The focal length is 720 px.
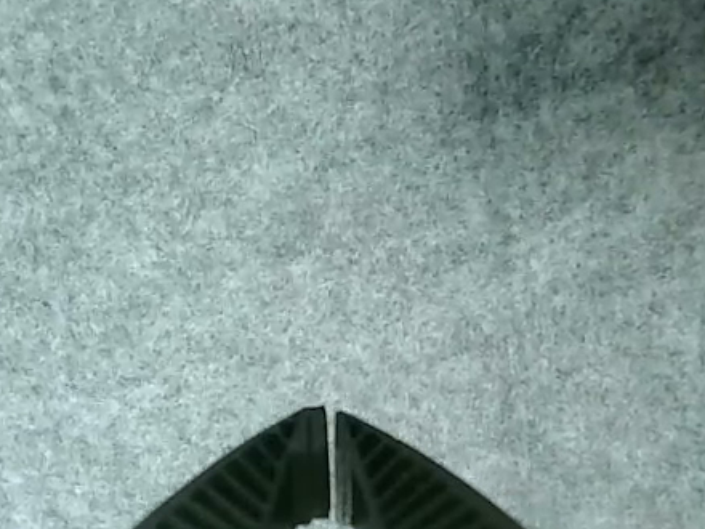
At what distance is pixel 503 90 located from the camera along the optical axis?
0.196 meters

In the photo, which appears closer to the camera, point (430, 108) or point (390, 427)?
point (430, 108)

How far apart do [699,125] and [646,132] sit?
1.3 cm

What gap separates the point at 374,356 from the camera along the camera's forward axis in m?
0.219

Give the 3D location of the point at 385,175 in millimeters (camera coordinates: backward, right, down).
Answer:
(-207, 9, -25)

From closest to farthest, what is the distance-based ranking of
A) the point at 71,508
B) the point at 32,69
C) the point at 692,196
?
the point at 692,196
the point at 32,69
the point at 71,508

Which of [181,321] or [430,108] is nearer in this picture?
[430,108]

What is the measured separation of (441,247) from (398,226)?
0.046 ft

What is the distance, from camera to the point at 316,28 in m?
0.202

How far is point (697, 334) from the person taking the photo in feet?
0.657

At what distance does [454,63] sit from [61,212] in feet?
0.414

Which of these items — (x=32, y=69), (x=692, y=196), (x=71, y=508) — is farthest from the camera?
(x=71, y=508)

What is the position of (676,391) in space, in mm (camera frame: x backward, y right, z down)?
(-204, 93, 36)

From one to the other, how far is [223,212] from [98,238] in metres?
0.042

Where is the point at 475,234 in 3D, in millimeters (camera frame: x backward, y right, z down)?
(-206, 35, -8)

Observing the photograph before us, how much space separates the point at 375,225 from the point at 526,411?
0.235ft

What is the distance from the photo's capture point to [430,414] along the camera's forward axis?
0.721 feet

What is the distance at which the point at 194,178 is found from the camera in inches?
8.54

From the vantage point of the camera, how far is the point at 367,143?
206mm

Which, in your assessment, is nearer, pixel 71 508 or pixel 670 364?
pixel 670 364

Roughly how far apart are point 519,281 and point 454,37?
69mm

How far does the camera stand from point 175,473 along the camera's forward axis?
24.0 centimetres

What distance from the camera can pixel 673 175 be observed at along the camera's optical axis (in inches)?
7.61
